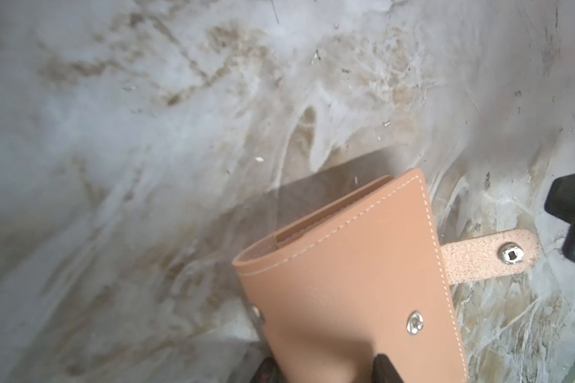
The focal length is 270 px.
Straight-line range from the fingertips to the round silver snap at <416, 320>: 4 centimeters.
